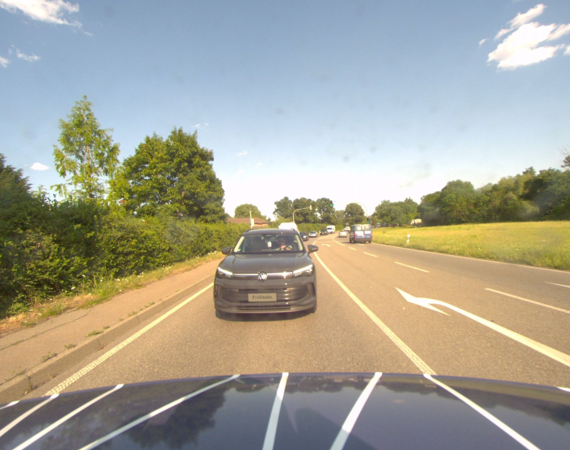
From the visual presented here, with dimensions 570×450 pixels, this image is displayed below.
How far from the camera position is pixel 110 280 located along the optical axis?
7.39m

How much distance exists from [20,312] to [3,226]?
1.75m

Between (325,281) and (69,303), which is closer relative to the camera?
(69,303)

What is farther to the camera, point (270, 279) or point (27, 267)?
point (27, 267)

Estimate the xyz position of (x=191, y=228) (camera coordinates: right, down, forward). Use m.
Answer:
(-5.35, 0.22, 15.79)

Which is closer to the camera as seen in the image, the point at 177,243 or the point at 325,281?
the point at 325,281

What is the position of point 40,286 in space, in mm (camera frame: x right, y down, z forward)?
(-4980, 1255, 5586)

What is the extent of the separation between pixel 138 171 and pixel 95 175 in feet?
33.5

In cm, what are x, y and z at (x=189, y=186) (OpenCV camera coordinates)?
(-731, -293, 2117)

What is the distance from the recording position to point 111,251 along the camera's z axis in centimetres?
783

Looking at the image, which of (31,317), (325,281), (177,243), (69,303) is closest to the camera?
(31,317)

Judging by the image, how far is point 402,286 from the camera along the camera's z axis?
769cm

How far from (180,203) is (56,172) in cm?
1193

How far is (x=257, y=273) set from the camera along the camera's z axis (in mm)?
4539

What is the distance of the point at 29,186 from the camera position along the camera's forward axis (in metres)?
14.5

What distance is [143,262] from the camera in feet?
33.1

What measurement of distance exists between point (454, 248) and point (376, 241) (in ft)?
53.7

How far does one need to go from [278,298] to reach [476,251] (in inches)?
509

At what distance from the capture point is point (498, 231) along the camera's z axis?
82.1 feet

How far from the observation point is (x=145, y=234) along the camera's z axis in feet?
30.5

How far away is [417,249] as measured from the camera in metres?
19.6

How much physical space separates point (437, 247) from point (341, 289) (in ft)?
41.0

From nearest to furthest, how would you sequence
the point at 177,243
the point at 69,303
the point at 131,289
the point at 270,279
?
1. the point at 270,279
2. the point at 69,303
3. the point at 131,289
4. the point at 177,243
